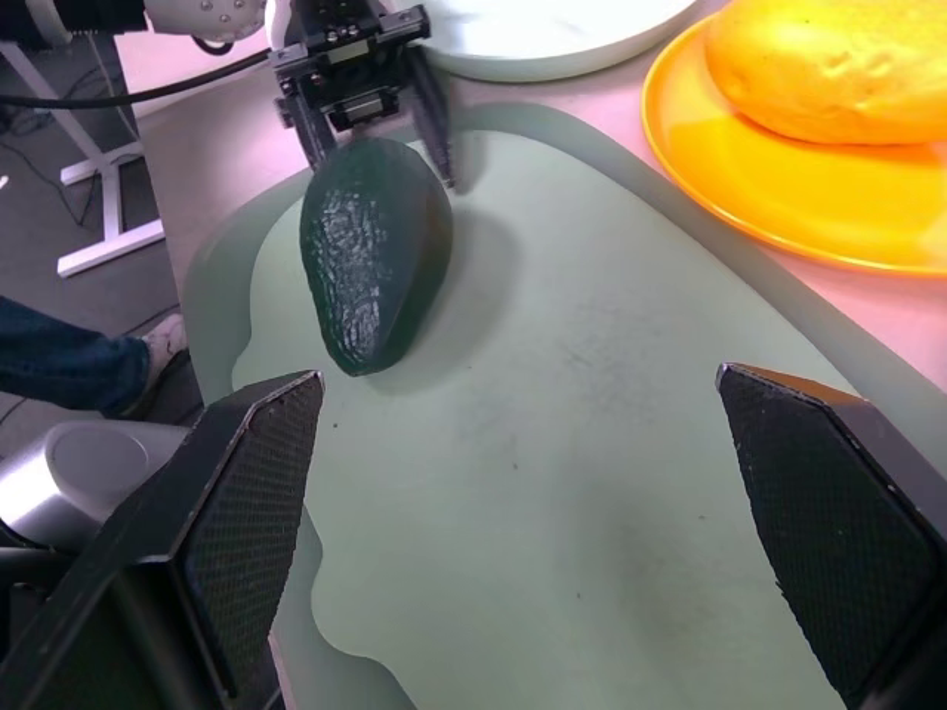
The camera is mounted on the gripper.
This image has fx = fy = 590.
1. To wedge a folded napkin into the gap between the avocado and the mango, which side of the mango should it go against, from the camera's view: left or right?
Left.
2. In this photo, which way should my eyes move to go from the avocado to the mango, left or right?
Right.
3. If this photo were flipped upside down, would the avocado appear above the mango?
Yes.
